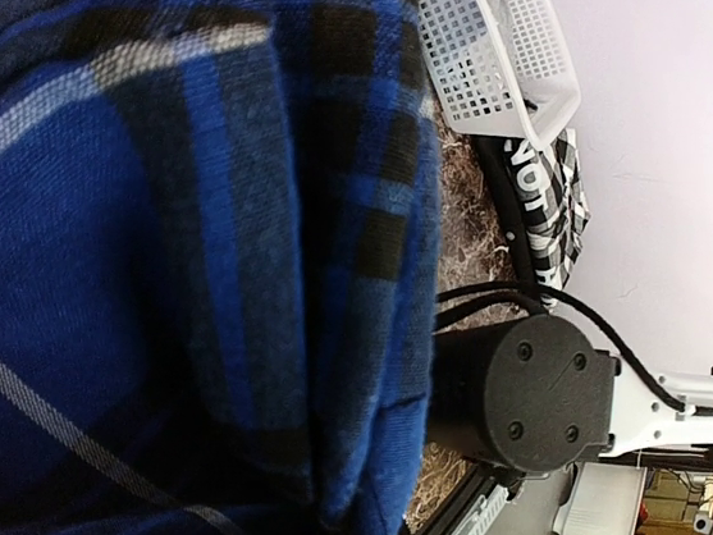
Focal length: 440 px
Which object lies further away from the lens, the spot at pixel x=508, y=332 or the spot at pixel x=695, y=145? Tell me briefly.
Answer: Probably the spot at pixel x=695, y=145.
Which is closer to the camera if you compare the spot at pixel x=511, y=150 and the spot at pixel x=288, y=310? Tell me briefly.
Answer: Going with the spot at pixel x=288, y=310.
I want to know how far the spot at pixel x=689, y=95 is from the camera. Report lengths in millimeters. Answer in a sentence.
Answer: The camera is 528 millimetres from the spot at pixel x=689, y=95.
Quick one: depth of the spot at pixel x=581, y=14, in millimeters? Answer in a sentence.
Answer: I'd estimate 602 millimetres.
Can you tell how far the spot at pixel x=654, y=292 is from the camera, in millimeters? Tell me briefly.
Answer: 659 millimetres.
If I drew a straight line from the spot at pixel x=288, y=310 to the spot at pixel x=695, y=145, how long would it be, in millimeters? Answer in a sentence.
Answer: It's about 761 millimetres.
